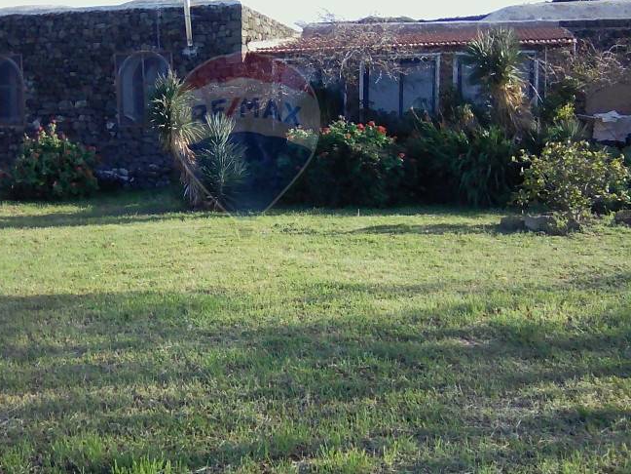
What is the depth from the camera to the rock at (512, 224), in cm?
1023.4
